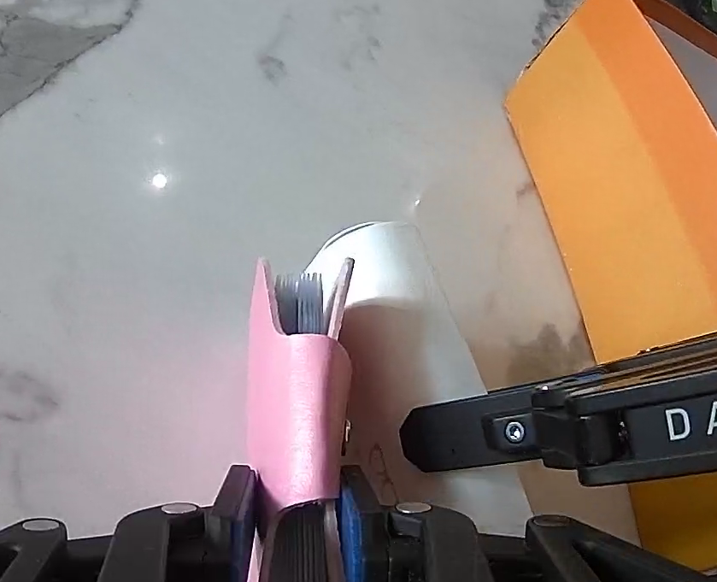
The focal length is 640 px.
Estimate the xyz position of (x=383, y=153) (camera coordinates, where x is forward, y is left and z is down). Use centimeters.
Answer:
(31.9, -1.3, -7.0)

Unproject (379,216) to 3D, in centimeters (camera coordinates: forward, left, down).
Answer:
(29.6, -1.0, -3.5)

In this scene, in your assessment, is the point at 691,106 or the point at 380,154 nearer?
the point at 691,106

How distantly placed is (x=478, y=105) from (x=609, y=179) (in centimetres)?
10.8

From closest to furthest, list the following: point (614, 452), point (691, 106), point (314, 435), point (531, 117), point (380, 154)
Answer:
point (614, 452)
point (314, 435)
point (691, 106)
point (380, 154)
point (531, 117)

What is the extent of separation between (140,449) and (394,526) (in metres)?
0.123

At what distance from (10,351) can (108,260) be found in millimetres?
52

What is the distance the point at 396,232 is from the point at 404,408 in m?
0.052

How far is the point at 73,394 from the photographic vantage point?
0.647 feet

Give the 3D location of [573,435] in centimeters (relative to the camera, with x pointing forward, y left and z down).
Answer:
(12.1, -4.4, 2.8)

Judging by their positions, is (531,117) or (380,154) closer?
(380,154)

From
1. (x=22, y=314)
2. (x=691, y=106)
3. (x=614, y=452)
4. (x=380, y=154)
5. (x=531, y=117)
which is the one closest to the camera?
(x=614, y=452)

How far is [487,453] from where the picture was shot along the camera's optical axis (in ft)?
0.503

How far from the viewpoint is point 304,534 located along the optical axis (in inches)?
5.01

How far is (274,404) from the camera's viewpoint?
5.48 inches

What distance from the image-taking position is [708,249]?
0.827ft

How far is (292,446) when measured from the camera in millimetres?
133

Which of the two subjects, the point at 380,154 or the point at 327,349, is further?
the point at 380,154

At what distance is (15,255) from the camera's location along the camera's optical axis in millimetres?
211

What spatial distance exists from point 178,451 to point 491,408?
0.109m

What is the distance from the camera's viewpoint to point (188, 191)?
0.257m

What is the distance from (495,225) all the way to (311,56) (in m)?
0.135

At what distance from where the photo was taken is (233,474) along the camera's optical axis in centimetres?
13.3
